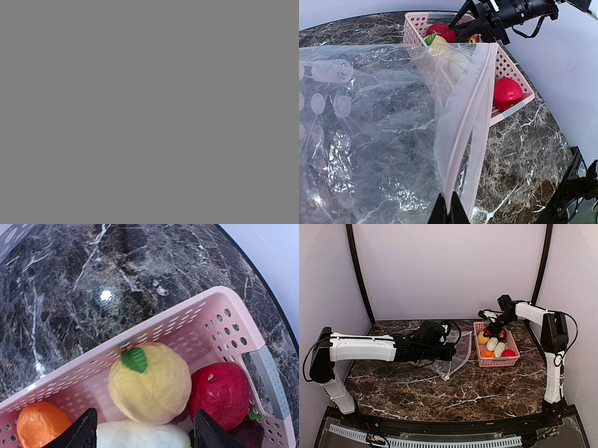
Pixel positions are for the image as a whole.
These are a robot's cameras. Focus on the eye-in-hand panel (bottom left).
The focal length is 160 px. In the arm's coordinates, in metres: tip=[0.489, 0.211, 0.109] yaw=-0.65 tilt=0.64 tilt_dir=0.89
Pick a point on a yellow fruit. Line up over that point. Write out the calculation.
Yellow fruit: pixel (149, 382)
Where the gripper would land: (145, 410)
Offset right in the image ≈ 0.004 m
Offset up in the image ≈ 0.022 m
Image right, in the arm's axes = (cos(yaw), sin(yaw)) = (cos(-0.65), sin(-0.65)) = (0.796, -0.605)
Image up, in the arm's axes = (-sin(yaw), cos(yaw)) = (0.605, 0.796)
Move = offset right * image right + offset up * image up = 0.004 * (0.796, -0.605) + 0.022 * (0.605, 0.796) = (0.016, 0.015) m
New position = tip + move = (0.489, 0.211) + (0.016, 0.015) = (0.505, 0.226) m
Length of the move = sqrt(0.016^2 + 0.015^2) = 0.022 m
Lined up before moving (within 0.02 m)? 0.022 >= 0.02, so no
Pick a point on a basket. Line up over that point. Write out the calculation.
Basket: pixel (205, 322)
Where the gripper would land: (145, 410)
Offset right in the image ≈ 0.070 m
Offset up in the image ≈ 0.082 m
Image right, in the arm's axes = (cos(yaw), sin(yaw)) = (cos(-0.65), sin(-0.65)) = (0.796, -0.605)
Image up, in the arm's axes = (-sin(yaw), cos(yaw)) = (0.605, 0.796)
Move = offset right * image right + offset up * image up = 0.070 * (0.796, -0.605) + 0.082 * (0.605, 0.796) = (0.105, 0.023) m
New position = tip + move = (0.489, 0.211) + (0.105, 0.023) = (0.594, 0.234) m
Length of the move = sqrt(0.105^2 + 0.023^2) = 0.107 m
Lined up before moving (within 0.02 m)? 0.107 >= 0.02, so no
